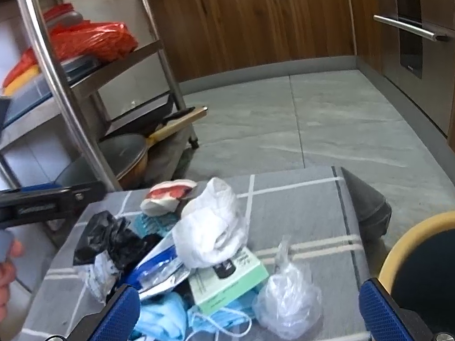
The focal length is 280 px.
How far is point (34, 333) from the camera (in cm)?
29.4
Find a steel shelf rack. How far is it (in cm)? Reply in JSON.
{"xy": [72, 93], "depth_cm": 39.0}
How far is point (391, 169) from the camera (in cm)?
73.7
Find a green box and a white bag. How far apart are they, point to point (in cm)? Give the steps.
Green box: pixel (227, 281), depth: about 23.9 cm
White bag: pixel (210, 226), depth: about 26.3 cm
Offset across the image: about 5.1 cm
Depth offset = 26.3 - 23.9 = 2.4 cm
Total distance = sqrt(offset across the image^2 + depth offset^2) = sqrt(5.1^2 + 2.4^2) = 5.6 cm
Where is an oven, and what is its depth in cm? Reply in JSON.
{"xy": [410, 13], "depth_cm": 59.1}
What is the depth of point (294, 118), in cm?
109.0
